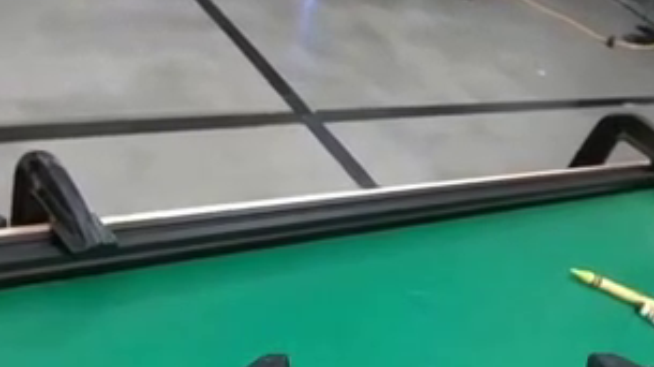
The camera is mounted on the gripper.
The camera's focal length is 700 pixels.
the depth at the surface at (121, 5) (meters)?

1.696

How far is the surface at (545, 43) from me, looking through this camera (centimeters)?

245.2

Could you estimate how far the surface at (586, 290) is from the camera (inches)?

18.2

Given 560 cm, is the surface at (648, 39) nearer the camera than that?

Yes

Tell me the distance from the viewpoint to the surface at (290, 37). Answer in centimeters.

181.1

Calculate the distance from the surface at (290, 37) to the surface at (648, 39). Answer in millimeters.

1569

